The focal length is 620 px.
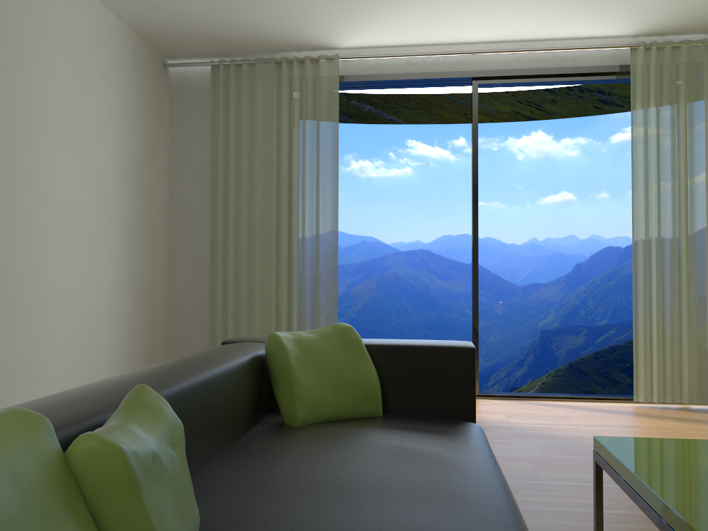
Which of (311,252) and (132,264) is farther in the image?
(311,252)

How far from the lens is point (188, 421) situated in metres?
1.50

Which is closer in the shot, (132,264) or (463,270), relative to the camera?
(132,264)

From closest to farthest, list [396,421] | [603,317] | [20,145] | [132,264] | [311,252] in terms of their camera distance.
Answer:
1. [396,421]
2. [20,145]
3. [132,264]
4. [311,252]
5. [603,317]

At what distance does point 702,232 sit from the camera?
434 centimetres

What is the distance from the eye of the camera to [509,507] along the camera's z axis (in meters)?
1.42

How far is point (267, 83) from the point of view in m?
4.77

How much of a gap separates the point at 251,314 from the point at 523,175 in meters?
7.24

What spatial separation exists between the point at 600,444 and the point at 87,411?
5.19 feet

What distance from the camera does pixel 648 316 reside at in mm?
4385

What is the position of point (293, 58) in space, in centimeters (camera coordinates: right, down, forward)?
(-46, -158, 472)

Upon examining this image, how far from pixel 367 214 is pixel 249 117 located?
616 cm

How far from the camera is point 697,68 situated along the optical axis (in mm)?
4384

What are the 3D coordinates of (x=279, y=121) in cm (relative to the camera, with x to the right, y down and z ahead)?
(-57, -111, 478)

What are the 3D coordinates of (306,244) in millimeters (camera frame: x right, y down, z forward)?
(-361, -156, 4678)

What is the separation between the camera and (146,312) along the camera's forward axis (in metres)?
4.57

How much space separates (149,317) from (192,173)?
1.20 meters

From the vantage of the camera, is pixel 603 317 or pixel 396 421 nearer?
pixel 396 421

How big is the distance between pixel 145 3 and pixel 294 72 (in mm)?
1190

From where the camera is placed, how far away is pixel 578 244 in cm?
1036

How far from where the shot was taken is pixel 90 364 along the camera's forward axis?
3819 millimetres

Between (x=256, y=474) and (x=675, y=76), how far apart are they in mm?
4274

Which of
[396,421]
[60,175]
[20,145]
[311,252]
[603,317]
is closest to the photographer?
[396,421]
